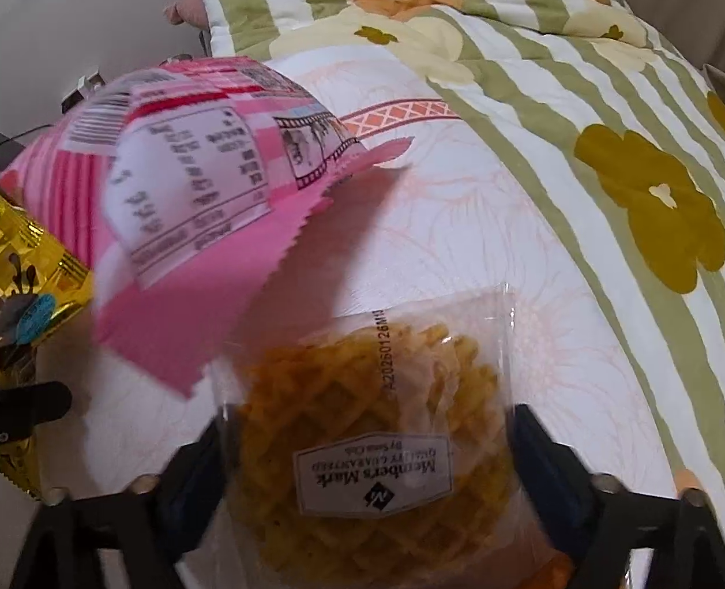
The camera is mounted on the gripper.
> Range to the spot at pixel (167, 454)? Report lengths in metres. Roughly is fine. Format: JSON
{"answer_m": 0.11}
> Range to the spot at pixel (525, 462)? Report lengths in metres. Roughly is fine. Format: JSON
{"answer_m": 0.08}
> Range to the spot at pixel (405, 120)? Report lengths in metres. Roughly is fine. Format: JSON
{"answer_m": 0.14}
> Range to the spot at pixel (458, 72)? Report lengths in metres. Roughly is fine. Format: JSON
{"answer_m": 0.38}
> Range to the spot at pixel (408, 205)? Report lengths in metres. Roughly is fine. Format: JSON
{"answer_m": 0.12}
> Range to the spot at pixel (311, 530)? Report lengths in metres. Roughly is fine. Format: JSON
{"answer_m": 0.08}
